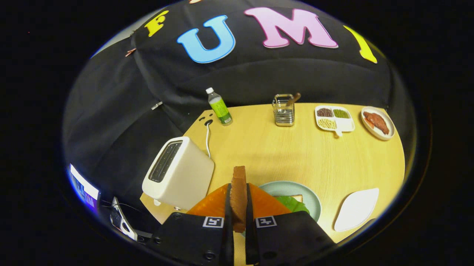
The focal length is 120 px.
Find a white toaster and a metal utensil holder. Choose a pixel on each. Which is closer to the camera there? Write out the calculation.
White toaster: pixel (177, 174), depth ≈ 23.1 cm
Metal utensil holder: pixel (284, 110), depth ≈ 38.6 cm
Depths: 23.1 < 38.6
Closer to the camera: white toaster
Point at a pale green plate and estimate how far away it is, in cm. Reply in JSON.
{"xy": [292, 186], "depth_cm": 24.2}
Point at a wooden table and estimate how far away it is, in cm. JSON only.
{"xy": [296, 151], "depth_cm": 34.0}
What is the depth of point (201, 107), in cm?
82.1
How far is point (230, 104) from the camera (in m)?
0.707
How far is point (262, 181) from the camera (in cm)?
30.4
